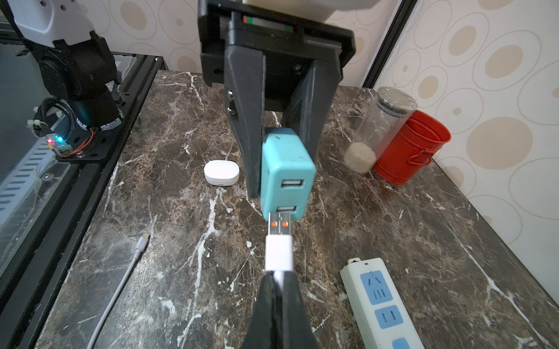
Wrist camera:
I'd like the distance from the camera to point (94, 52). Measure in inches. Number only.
11.8
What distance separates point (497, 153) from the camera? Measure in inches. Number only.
16.5
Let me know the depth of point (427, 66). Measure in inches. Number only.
22.1
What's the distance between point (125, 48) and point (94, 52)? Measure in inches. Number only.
13.9
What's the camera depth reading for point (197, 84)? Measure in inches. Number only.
21.1
